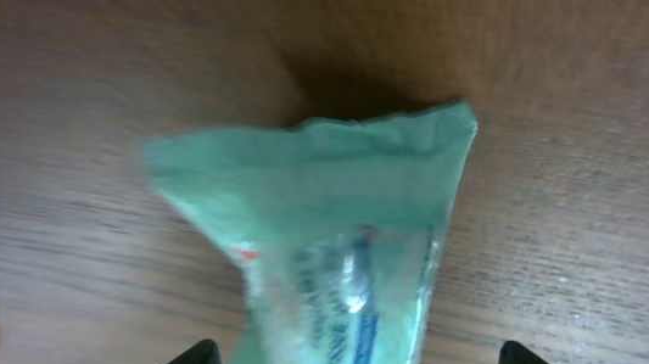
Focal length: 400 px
**Question:** What two moves in the plane at right angles to the fingers would put the TCP in line with the teal packet?
**Answer:** To point right at the teal packet, I need to shift 0.9 centimeters left and 3.6 centimeters up.

**Question:** Along the gripper's pointing direction, how far is the fingertip plane from the teal packet?
**Answer:** The forward offset of the teal packet from the gripper's fingertips along the approach axis is 1.6 centimeters.

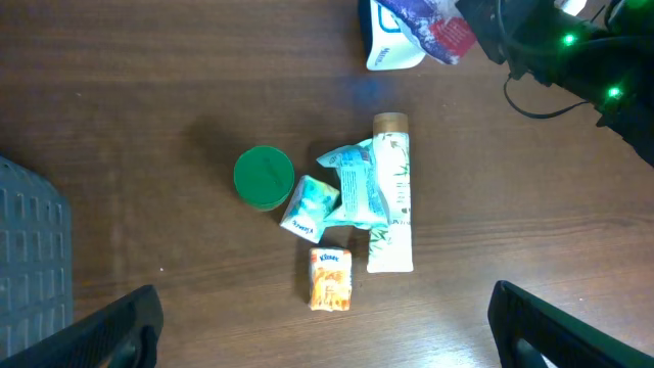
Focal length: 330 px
**Question:** Along the gripper's pointing direction, how far is the fingertip plane from the green screw lid?
**Answer:** The forward offset of the green screw lid from the gripper's fingertips along the approach axis is 25.9 centimeters.

